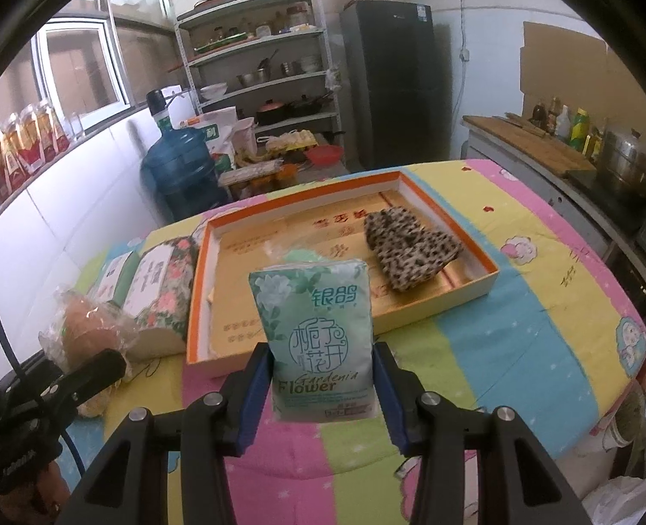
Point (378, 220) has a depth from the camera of 0.27 m.
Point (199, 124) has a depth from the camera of 1.08 m.
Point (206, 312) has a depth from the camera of 0.26 m.
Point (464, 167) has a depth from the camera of 0.44 m.
